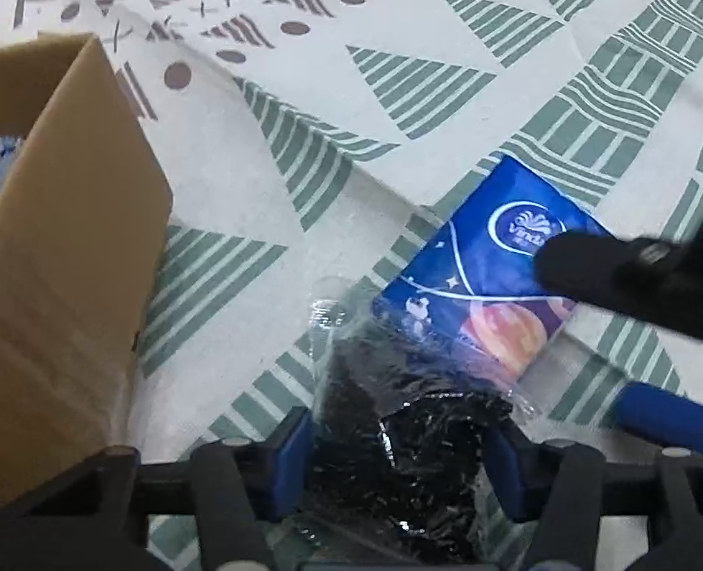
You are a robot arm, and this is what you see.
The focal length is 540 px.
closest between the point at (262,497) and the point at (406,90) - The point at (262,497)
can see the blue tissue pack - True
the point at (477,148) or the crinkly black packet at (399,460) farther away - The point at (477,148)
